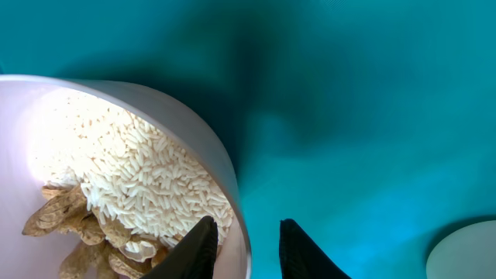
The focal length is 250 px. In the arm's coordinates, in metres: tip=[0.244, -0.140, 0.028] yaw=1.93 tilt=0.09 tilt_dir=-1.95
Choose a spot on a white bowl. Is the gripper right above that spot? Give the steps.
White bowl: pixel (33, 255)
Where the gripper would land: (251, 182)
Error right in the image ≈ -0.100 m
Error up in the image ≈ -0.029 m
Image right, in the arm's axes = (cos(yaw), sin(yaw)) = (cos(1.93), sin(1.93)) = (-0.352, 0.936)
Image up, in the arm's axes = (-sin(yaw), cos(yaw)) = (-0.936, -0.352)
Move = error right × image right + error up × image up = -0.100 × (-0.352, 0.936) + (-0.029) × (-0.936, -0.352) = (0.062, -0.083) m
Target = tip + move = (0.244, -0.140) + (0.062, -0.083) = (0.306, -0.223) m
Length of the move = √(0.062² + (-0.083)²) = 0.104 m
Lined up (within 0.02 m)? 0.104 ≥ 0.02, so no
